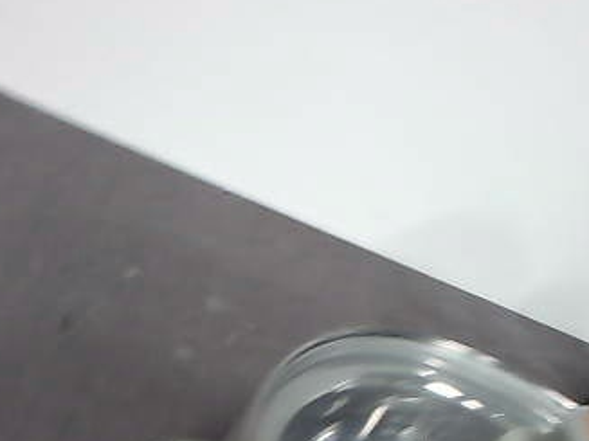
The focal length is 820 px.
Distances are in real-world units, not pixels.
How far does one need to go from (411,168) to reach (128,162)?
0.877 ft

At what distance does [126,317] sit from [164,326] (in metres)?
0.027

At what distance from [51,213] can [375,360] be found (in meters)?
0.337

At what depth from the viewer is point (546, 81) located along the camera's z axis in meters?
0.765

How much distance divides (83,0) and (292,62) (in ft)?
0.600

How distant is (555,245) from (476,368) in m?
0.481

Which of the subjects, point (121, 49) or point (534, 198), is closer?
point (121, 49)

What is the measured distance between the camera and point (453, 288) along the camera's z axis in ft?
2.795

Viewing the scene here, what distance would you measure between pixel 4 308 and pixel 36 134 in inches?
9.90

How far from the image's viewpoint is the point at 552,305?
0.878 metres

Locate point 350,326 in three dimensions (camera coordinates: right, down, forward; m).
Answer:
(0.047, 0.090, 0.684)

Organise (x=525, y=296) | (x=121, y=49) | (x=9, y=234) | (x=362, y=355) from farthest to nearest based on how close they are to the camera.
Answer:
(x=525, y=296) → (x=121, y=49) → (x=9, y=234) → (x=362, y=355)

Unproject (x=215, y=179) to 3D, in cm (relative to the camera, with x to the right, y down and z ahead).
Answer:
(-7.6, -3.9, 79.6)

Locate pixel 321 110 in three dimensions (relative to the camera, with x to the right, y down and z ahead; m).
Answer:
(0.025, -0.102, 0.769)

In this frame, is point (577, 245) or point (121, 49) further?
point (577, 245)

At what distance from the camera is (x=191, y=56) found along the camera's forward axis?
742 millimetres

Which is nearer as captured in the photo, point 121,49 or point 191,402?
point 191,402

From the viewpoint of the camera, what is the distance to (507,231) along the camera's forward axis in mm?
835

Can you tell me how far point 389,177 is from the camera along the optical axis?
0.802 meters

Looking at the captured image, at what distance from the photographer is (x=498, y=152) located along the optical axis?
79.3cm

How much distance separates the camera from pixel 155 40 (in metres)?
0.734

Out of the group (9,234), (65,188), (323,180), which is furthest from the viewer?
(323,180)

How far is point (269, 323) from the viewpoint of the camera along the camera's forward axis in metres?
0.628
